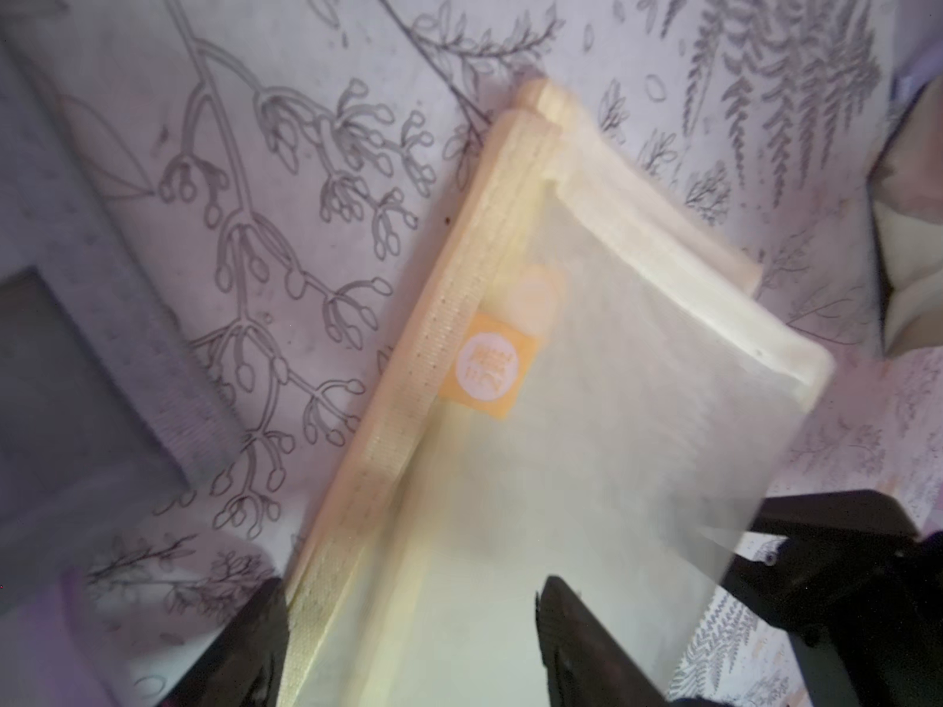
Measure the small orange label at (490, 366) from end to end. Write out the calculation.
Real size ≈ 2.3 cm
Opposite edges: (472, 407), (509, 326)
Size in pixels = √((509 − 472)² + (407 − 326)²) = 89 px
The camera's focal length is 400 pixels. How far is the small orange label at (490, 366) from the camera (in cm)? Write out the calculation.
Depth = focal length × real size / size in pixels = 400 × 2.3 / 89 = 10.3 cm
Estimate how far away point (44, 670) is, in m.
0.077
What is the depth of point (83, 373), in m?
0.069
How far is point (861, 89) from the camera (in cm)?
17.2
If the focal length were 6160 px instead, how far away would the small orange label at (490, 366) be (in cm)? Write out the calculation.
Depth = focal length × real size / size in pixels = 6160 × 2.3 / 89 = 159.2 cm
